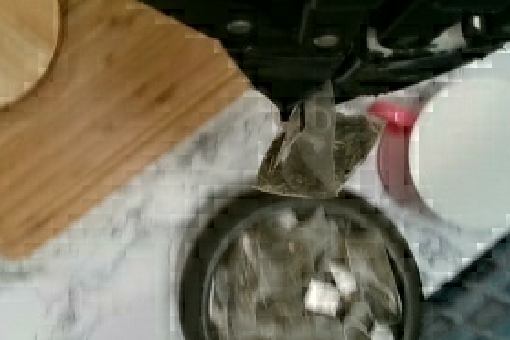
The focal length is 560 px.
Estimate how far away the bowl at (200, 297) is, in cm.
35.6
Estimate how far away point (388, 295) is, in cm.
35.4
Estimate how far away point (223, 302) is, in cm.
36.5
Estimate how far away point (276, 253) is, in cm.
35.6
